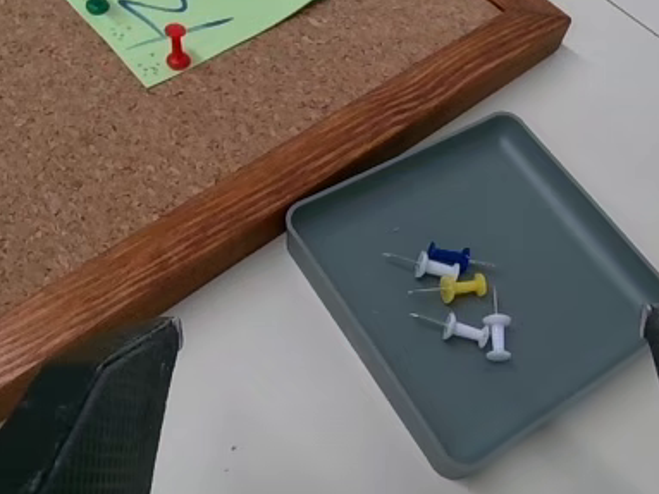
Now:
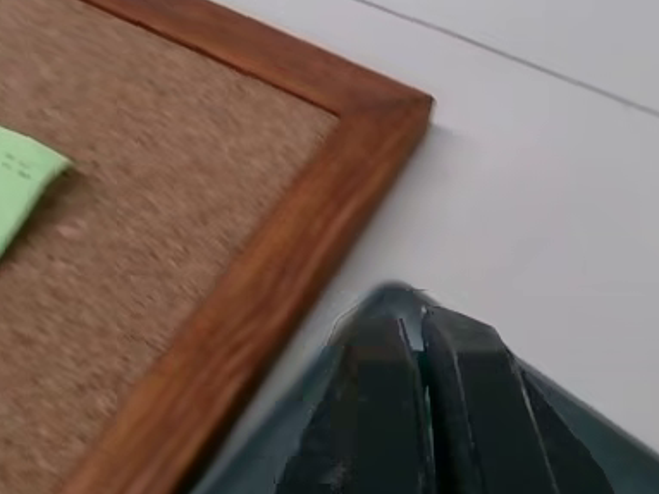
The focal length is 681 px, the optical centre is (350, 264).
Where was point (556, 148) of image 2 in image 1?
[646, 84]
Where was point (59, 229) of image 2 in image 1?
[309, 20]
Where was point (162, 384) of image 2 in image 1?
[352, 115]
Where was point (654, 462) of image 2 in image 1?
[639, 260]
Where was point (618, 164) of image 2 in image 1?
out of view
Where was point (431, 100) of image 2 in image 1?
[569, 20]
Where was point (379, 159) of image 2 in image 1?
[522, 42]
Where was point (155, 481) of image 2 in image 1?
[336, 158]
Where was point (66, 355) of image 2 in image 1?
[298, 85]
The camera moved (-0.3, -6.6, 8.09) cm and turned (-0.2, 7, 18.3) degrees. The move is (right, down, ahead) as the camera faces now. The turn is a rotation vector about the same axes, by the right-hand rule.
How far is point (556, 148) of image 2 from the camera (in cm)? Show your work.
In image 1: (646, 84)
Lens distortion: small
Corrected for the turn = (646, 84) rotated by (0.2, -7, -18.3) degrees = (485, 21)
Shift in y = 21 - 148 = -127 px
Pixels from centre = 21 - 264 = -243 px
Depth = (focal length * move down - pixels from centre * move ahead) / shift = (681 * (-6.6) - (-243) * 8.09) / (-127) = (-4494.6 - (-1965.87)) / (-127) = -2528.73 / (-127) = 19.9 cm
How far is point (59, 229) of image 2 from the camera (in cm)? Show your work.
In image 1: (309, 20)
Lens distortion: small
Corrected for the turn = (309, 20) rotated by (0.2, -7, -18.3) degrees = (148, 51)
Shift in y = 51 - 229 = -178 px
Pixels from centre = 51 - 264 = -213 px
Depth = (focal length * move down - pixels from centre * move ahead) / shift = (681 * (-6.6) - (-213) * 8.09) / (-178) = (-4494.6 - (-1723.17)) / (-178) = -2771.43 / (-178) = 15.6 cm
